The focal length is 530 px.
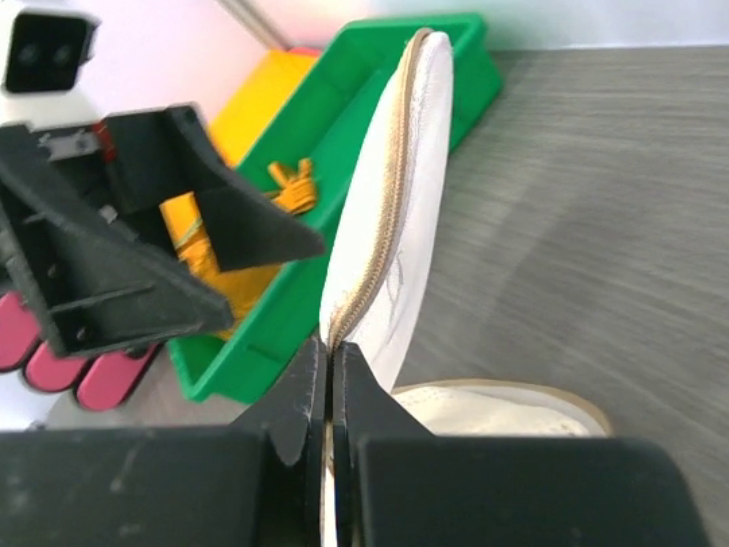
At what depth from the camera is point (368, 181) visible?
0.139m

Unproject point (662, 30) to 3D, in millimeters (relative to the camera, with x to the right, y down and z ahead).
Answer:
(183, -150, 334)

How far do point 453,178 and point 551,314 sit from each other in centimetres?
16.0

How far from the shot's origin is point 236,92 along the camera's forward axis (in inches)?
31.98

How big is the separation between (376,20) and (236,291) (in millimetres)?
299

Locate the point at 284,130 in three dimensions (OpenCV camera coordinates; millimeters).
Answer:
(-88, -159, 585)

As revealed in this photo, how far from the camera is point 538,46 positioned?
42.6 cm

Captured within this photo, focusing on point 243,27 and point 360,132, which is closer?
point 360,132

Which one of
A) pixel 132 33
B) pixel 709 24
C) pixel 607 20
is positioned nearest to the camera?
pixel 709 24

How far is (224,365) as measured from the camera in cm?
39.3

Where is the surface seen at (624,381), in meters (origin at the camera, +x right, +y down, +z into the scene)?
(0.123, 0.051, 0.252)

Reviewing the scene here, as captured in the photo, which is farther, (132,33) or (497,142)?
(132,33)

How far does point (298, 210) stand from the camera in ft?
1.798

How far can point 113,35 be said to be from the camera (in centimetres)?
71.3

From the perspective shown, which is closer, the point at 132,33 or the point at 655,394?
the point at 655,394

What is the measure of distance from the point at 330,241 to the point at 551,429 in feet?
0.693

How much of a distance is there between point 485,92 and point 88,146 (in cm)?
29.6

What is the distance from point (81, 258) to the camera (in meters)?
0.214

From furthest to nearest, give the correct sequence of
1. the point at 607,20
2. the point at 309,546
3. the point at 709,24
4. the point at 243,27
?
the point at 243,27 → the point at 607,20 → the point at 709,24 → the point at 309,546

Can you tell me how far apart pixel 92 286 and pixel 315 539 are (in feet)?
0.638

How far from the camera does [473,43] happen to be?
39.1 cm

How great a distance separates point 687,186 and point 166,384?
51.2 cm

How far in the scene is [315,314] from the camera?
1.393ft
